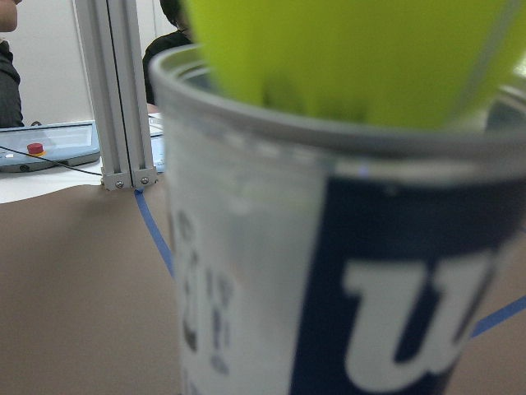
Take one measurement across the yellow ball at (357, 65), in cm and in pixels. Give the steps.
True span ≈ 13.9 cm
Edge pixels: (206, 65), (517, 65)
Apparent span = 517 − 206 = 311 px
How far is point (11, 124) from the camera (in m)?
1.091
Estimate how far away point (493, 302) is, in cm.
34.6
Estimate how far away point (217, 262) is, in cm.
15.1
